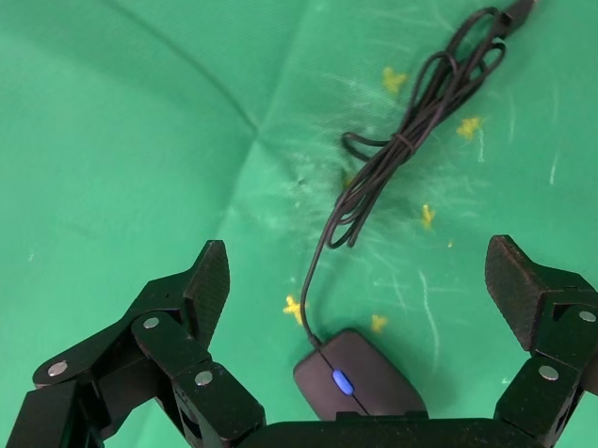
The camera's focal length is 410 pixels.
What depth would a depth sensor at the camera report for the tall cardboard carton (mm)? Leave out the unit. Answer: tall cardboard carton not found
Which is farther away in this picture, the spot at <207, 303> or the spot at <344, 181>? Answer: spot at <344, 181>
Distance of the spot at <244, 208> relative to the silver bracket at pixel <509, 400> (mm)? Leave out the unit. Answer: not found
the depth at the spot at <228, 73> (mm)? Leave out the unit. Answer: 214
